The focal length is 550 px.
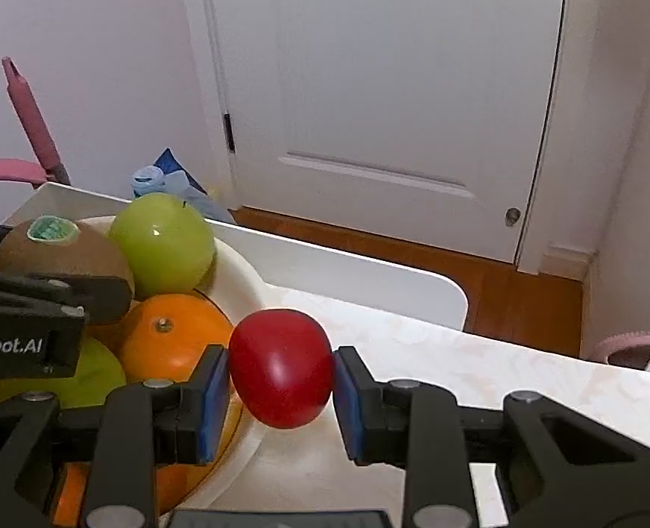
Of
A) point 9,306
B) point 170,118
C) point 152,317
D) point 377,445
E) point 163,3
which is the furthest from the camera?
point 170,118

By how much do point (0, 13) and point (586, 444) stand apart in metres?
0.895

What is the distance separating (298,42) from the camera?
111.4cm

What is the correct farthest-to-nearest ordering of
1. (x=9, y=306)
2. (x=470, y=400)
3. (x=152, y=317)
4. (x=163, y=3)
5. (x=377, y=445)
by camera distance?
(x=163, y=3) > (x=470, y=400) > (x=152, y=317) > (x=9, y=306) > (x=377, y=445)

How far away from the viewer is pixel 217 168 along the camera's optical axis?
56.04 inches

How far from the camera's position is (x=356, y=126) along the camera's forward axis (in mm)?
1212

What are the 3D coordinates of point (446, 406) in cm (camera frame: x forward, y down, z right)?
(9.1, 2.4, 2.1)

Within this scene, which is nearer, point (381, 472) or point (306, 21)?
point (381, 472)

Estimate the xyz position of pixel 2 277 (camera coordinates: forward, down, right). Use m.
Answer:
(0.126, 0.004, -0.082)

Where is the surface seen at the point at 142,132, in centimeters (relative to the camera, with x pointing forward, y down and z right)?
(111.2, -27.9, -38.5)

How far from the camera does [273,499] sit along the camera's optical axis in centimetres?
21.3

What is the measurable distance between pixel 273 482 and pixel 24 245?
0.137m

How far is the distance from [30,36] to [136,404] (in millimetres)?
883

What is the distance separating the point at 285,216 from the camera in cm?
148.2

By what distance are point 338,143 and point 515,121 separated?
412 millimetres

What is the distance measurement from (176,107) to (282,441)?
3.648 ft

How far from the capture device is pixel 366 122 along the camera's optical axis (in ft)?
3.936

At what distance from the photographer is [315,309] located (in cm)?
28.3

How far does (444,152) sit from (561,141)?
26.1cm

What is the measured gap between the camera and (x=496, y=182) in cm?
118.5

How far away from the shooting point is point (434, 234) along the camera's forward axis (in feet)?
4.430

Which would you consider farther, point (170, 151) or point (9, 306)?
point (170, 151)

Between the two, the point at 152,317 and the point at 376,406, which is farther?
the point at 152,317
